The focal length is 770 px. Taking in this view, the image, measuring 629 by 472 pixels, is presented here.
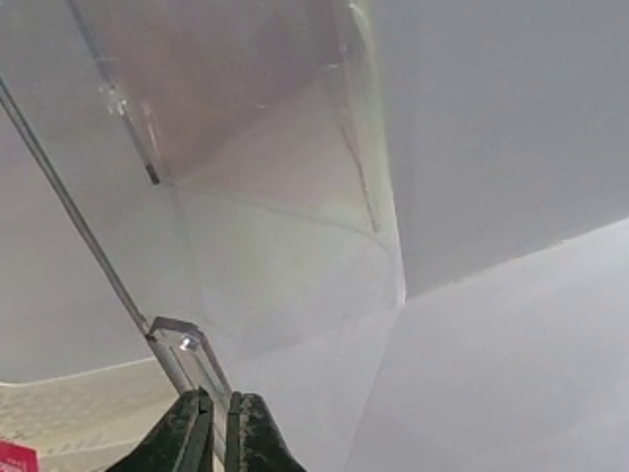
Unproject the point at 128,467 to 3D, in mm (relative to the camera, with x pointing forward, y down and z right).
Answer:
(98, 30, -25)

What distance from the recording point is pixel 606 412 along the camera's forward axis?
955 millimetres

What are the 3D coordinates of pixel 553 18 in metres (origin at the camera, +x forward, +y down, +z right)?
(0.742, -0.194, 0.214)

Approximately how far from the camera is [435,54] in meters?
0.723

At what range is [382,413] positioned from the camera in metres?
0.981

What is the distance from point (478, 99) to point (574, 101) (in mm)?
126

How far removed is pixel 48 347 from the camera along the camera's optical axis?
31.72 inches

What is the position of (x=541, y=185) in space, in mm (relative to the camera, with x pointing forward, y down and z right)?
(961, -57, 270)

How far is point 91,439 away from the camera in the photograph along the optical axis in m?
0.727

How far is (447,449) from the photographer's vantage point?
949 millimetres

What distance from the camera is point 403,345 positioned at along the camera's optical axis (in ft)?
3.381

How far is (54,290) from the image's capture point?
737 millimetres

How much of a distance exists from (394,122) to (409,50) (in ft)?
0.288

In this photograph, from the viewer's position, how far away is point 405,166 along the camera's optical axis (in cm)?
83.5

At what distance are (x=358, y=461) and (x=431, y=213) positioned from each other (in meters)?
0.318

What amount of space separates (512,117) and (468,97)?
74mm

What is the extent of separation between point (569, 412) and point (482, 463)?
0.126m
